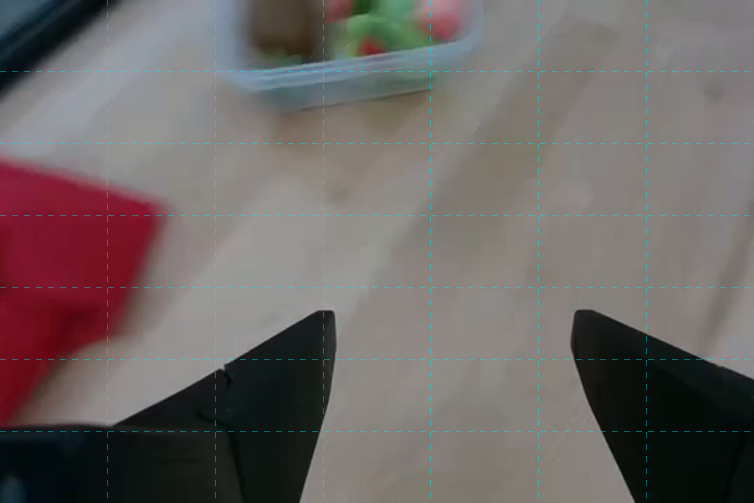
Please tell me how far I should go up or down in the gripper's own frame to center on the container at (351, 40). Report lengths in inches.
Up 3.4 in.
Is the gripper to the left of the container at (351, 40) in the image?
No.
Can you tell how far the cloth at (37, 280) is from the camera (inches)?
About 9.2 in.
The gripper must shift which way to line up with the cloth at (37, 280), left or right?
Left.
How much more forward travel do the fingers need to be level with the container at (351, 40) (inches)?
About 9.1 in.
